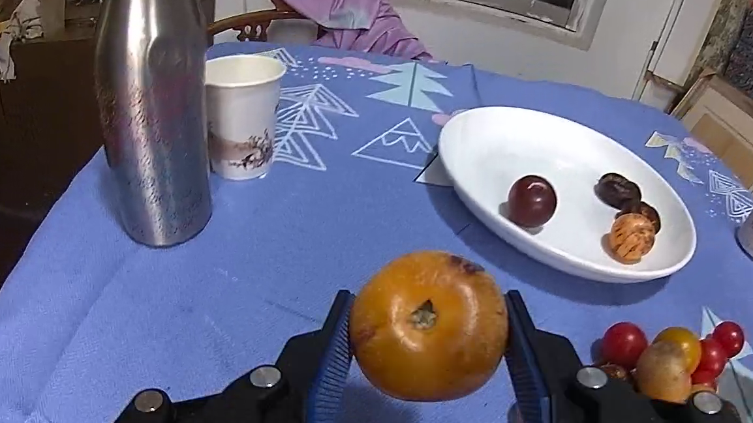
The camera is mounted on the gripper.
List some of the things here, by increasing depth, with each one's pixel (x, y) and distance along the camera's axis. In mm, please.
yellow cherry tomato: [682, 337]; 212 mm
red cherry tomato: [622, 344]; 214 mm
red cherry tomato: [714, 355]; 215 mm
red cherry tomato: [730, 335]; 235 mm
white paper cup: [243, 91]; 248 mm
dark red grape: [532, 201]; 289 mm
white oval plate: [483, 151]; 389 mm

